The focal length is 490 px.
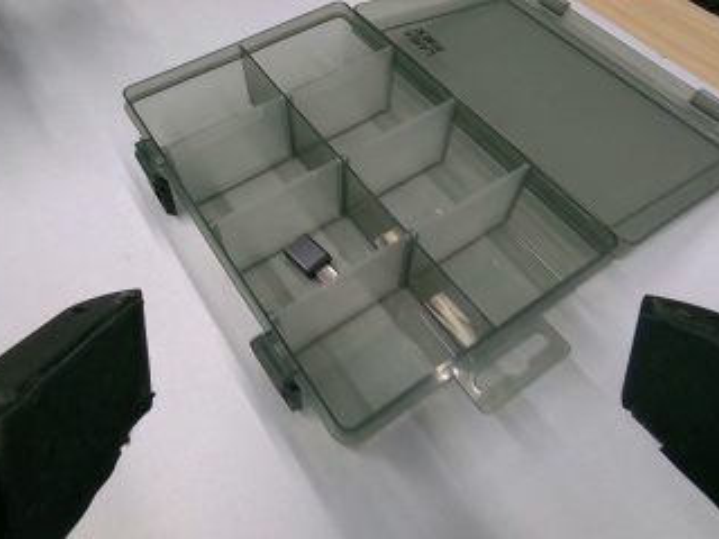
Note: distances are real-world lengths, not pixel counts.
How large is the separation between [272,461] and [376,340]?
0.07 metres

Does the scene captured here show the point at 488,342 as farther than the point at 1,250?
No

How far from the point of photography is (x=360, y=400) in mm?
200

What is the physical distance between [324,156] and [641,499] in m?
0.19

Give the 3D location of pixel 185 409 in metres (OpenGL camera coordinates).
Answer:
(-0.072, -0.058, -0.198)

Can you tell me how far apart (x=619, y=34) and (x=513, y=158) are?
0.18m

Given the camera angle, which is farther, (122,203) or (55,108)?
(55,108)

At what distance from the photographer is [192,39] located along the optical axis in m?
0.32

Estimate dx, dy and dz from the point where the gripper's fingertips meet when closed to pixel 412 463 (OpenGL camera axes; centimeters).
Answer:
(1.7, -6.9, -7.7)

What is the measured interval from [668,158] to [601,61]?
0.257 ft

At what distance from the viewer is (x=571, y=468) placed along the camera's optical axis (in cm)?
18.9

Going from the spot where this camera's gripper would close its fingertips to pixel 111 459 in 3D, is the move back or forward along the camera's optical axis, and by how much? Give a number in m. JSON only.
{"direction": "back", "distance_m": 0.037}

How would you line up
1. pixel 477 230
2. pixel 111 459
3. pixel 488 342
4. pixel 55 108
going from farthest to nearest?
pixel 55 108 → pixel 477 230 → pixel 488 342 → pixel 111 459

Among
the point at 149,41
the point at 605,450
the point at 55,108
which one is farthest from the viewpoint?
the point at 149,41

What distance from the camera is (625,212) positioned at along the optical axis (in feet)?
0.80

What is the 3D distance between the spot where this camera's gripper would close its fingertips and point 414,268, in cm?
9.4

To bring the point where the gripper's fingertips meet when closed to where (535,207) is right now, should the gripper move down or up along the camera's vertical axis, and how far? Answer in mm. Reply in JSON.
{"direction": "up", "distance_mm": 34}

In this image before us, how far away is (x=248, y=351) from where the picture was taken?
0.21m

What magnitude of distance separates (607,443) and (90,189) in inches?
10.70

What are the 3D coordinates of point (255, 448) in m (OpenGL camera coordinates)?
(-0.041, -0.071, -0.191)

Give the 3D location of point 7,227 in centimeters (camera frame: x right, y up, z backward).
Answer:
(-18.2, 2.1, -24.2)

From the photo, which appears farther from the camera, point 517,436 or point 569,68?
point 569,68

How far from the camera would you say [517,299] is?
22.2cm

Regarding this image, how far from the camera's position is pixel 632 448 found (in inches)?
7.61

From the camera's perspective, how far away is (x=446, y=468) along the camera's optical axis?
0.19 meters

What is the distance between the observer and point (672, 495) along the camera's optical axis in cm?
18.5

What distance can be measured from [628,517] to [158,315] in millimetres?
205
